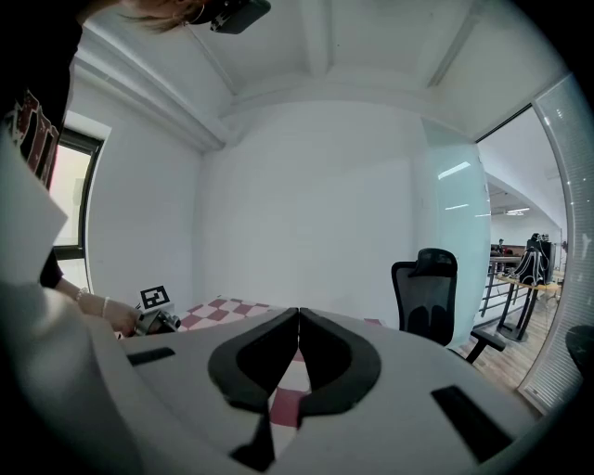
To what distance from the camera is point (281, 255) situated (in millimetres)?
1180

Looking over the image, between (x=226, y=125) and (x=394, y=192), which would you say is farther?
(x=226, y=125)

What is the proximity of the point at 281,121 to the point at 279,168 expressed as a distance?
1.797 ft

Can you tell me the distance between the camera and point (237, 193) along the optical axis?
4.149 ft

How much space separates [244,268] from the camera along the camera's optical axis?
1.260 metres

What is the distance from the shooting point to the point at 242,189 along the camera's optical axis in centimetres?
125.2

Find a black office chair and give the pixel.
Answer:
[427, 295]

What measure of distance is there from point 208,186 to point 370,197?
1.625m

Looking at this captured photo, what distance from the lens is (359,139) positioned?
40.45 inches

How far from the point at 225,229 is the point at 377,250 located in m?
1.393

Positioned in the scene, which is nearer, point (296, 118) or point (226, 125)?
point (296, 118)

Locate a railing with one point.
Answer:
(496, 280)

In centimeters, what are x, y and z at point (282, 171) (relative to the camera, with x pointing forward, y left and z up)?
(116.8, 14.2, 59.7)

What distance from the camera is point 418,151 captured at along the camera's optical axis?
3.008ft

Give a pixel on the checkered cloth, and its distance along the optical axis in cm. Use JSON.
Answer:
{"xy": [220, 310], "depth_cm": 50.7}

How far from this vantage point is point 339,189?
1075 millimetres

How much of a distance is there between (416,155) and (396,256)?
0.929 metres

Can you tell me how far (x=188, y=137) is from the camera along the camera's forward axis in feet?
3.459

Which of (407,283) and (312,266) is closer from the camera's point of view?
(407,283)

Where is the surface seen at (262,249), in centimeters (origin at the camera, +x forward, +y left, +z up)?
(121.6, 32.2, -9.5)
